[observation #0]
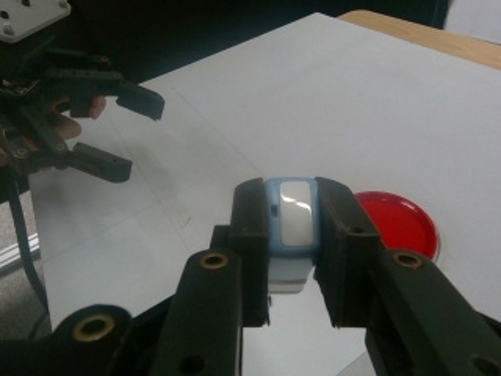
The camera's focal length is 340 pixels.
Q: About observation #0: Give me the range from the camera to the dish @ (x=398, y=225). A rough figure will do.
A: 9 inches.
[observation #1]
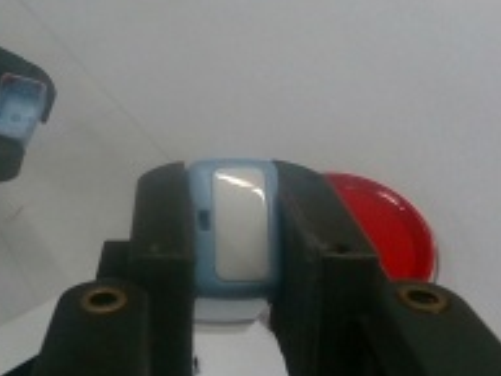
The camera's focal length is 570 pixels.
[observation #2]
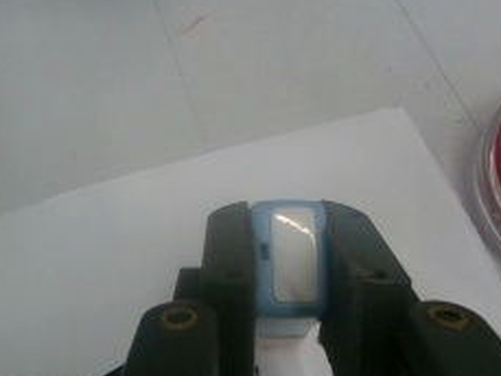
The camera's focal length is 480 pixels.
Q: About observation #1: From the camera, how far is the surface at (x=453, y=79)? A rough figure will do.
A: 13 inches.
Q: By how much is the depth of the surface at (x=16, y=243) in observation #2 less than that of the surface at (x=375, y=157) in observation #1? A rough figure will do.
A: 6 inches.
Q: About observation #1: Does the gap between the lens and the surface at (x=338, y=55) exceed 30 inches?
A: No.
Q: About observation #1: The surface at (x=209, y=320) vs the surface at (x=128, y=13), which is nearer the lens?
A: The surface at (x=209, y=320).
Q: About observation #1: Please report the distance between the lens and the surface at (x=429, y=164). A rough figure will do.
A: 11 inches.
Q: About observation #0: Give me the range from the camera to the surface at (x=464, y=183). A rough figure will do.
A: 10 inches.
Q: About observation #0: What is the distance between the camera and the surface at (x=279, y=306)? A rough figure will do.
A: 9 inches.
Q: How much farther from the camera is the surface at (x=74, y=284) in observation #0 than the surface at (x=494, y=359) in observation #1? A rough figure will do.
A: 8 inches.
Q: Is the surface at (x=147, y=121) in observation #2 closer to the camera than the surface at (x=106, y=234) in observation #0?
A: Yes.
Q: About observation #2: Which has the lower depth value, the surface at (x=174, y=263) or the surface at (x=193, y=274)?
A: The surface at (x=193, y=274).
